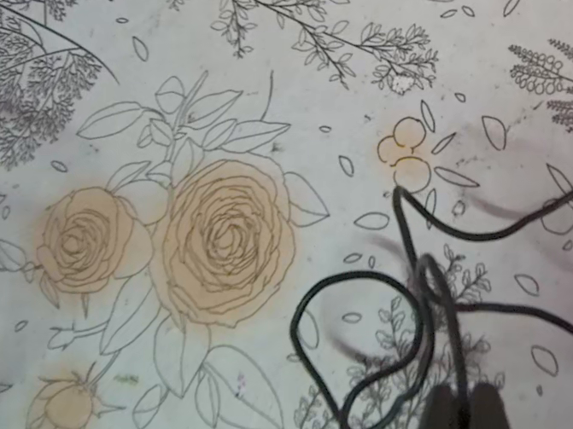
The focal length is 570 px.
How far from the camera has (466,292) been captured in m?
0.133

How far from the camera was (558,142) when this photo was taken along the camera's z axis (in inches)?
4.92

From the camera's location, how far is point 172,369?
0.166 metres

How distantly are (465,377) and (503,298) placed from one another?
18mm

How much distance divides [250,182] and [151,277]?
0.034 m

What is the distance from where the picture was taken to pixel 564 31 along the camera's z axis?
0.412 ft

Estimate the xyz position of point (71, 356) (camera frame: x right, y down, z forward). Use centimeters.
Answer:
(-5.0, 3.1, 18.0)

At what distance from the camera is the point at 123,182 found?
0.585 feet

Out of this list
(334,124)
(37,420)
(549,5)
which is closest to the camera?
(549,5)

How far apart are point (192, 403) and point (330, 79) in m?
0.081

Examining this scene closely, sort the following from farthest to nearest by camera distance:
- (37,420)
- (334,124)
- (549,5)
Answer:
(37,420)
(334,124)
(549,5)

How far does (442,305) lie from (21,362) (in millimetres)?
113

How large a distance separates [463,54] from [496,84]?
0.012 m

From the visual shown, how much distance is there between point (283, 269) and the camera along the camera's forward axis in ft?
0.508

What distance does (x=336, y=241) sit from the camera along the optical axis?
0.149 meters

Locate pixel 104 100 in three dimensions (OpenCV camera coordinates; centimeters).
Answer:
(-4.9, -3.2, 18.4)

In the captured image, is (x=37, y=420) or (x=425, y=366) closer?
(x=425, y=366)

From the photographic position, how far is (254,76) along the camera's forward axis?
0.163 meters

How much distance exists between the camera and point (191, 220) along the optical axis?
0.168m

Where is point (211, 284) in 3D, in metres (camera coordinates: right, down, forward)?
(-0.016, 0.015, 0.163)

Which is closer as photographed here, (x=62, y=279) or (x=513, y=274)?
(x=513, y=274)

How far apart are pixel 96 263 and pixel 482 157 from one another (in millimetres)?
106

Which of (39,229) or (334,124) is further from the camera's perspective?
(39,229)
